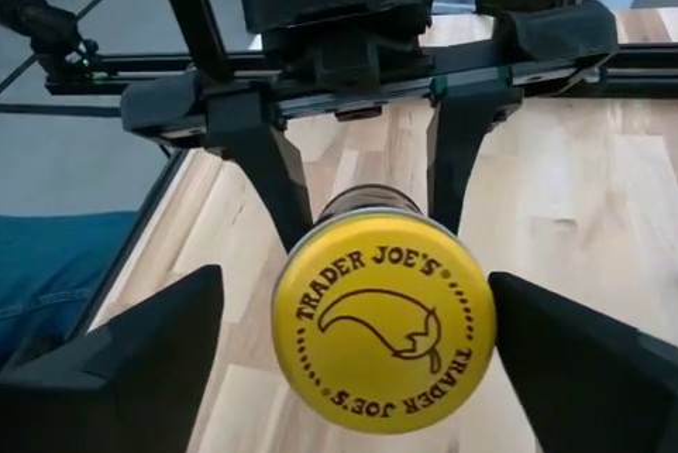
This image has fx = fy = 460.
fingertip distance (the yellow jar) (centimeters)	1.6
